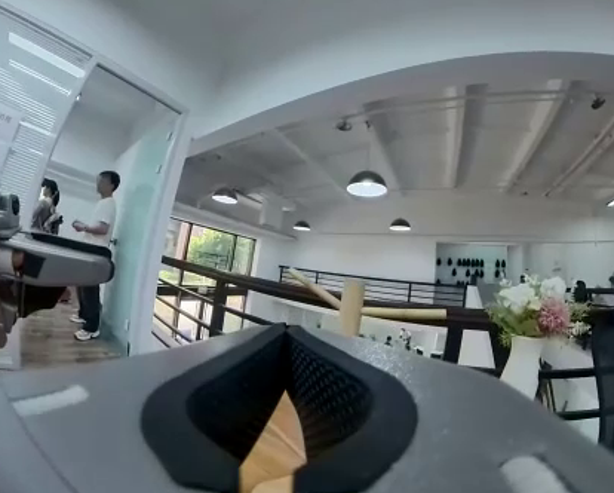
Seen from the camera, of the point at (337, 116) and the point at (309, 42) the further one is the point at (337, 116).
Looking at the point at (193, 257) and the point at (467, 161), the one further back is the point at (193, 257).
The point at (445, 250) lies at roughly 20.4 ft from the camera.
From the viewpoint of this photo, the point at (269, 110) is 4.4 ft away.
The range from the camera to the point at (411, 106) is 8.8 ft.
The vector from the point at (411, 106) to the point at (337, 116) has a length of 3.7 ft.
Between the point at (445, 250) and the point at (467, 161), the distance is 9.6 ft.
